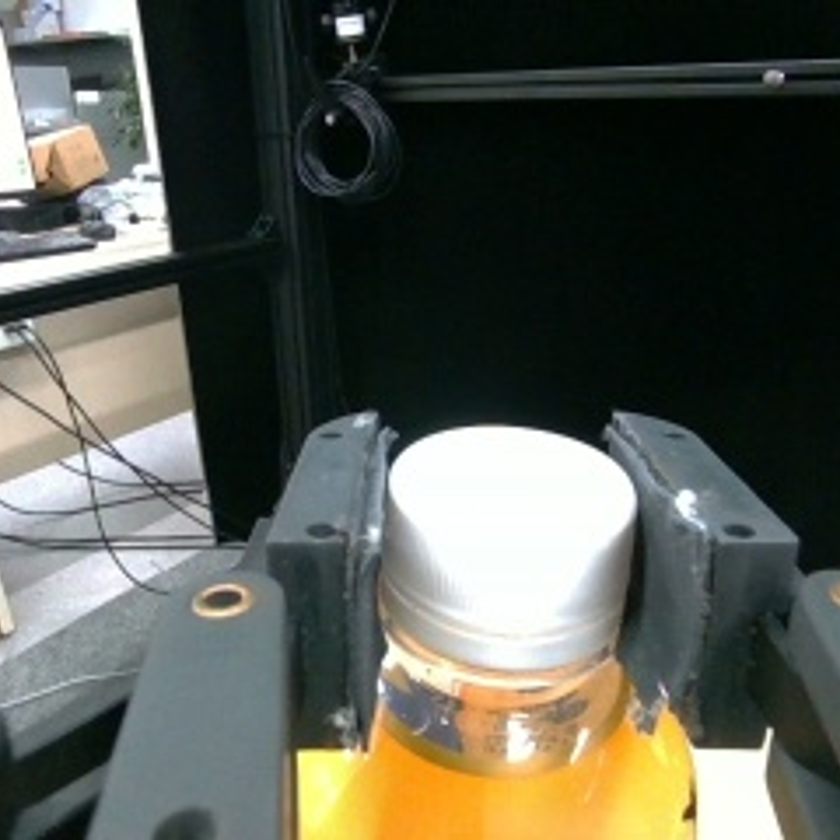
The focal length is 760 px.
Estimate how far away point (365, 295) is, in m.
1.350
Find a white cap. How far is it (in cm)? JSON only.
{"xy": [463, 589], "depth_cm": 7.0}
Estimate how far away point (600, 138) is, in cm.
104.7
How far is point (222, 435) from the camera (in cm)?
143.2
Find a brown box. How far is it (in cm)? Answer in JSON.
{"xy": [71, 166], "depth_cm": 178.3}
